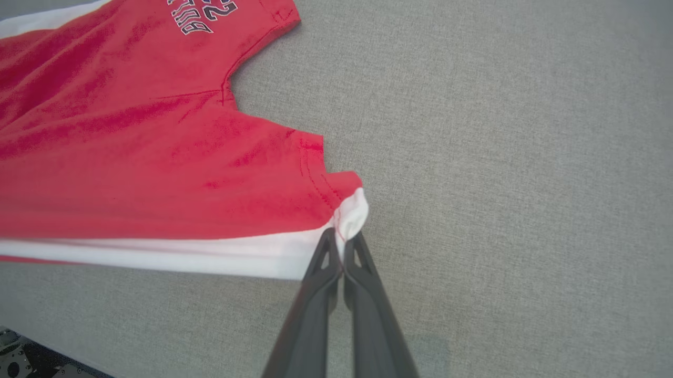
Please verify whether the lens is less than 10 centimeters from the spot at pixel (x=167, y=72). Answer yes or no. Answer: no
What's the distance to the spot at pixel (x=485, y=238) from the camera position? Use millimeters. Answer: 189 millimeters
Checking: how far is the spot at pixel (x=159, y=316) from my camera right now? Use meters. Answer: 0.182 meters
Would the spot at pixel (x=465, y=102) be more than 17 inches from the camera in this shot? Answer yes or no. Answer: no
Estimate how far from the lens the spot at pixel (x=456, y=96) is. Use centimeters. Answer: 21.5 centimeters
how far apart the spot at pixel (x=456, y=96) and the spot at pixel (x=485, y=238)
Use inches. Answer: 4.7 inches
